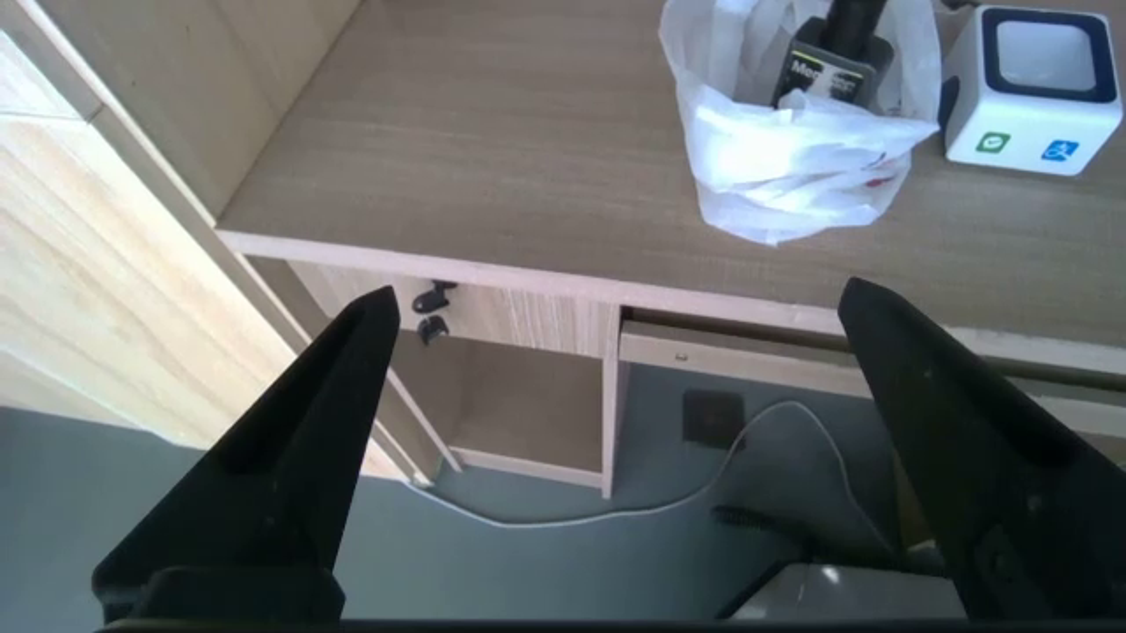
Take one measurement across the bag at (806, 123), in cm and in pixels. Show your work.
Physical size ≈ 15.6 cm
Opposite edges: (683, 123), (936, 123)
Size in pixels = 936 - 683 = 253 px
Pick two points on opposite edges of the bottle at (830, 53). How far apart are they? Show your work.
Physical size ≈ 6.3 cm
Opposite edges: (787, 53), (892, 53)
Size in pixels = 892 - 787 = 105 px
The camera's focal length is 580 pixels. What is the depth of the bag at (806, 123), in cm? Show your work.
Depth = focal length × physical size / size in pixels = 580 × 15.6 / 253 = 35.8 cm
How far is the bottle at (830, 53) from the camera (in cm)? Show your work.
Depth = focal length × physical size / size in pixels = 580 × 6.3 / 105 = 34.8 cm
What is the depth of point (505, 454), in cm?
87.9
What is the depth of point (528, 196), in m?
0.426
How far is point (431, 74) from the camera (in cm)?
50.4
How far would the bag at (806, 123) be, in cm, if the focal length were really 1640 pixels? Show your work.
Depth = focal length × physical size / size in pixels = 1640 × 15.6 / 253 = 101.1 cm
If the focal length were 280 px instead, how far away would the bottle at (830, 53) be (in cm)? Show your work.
Depth = focal length × physical size / size in pixels = 280 × 6.3 / 105 = 16.8 cm
